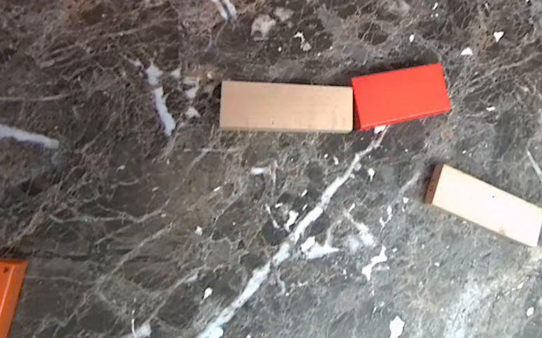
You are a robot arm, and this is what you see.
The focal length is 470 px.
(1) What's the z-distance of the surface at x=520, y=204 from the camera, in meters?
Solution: Estimated at 0.275 m.
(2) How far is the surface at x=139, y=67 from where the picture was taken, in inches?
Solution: Looks like 11.3 in.
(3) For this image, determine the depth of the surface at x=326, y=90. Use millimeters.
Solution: It's roughly 276 mm from the lens.
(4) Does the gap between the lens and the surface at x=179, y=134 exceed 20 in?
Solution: Nope
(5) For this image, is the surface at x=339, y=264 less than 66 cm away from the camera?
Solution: Yep
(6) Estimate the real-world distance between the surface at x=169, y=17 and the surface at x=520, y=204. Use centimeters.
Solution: Roughly 24.0 cm in a straight line.
